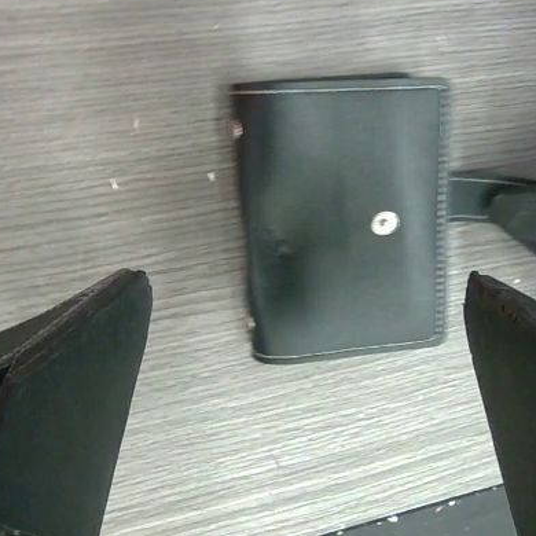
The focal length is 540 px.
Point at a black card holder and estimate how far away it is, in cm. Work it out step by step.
Position in the image: (340, 155)
Opposite edges: (339, 79), (356, 353)
Apparent size = √((356 - 339)² + (353 - 79)²) = 275 px
Real size ≈ 10.4 cm
Distance from the camera = focal length × real size / apparent size = 540 × 10.4 / 275 = 20.4 cm
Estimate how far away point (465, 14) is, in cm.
21.2
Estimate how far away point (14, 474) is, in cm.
8.1
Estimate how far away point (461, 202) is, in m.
0.225
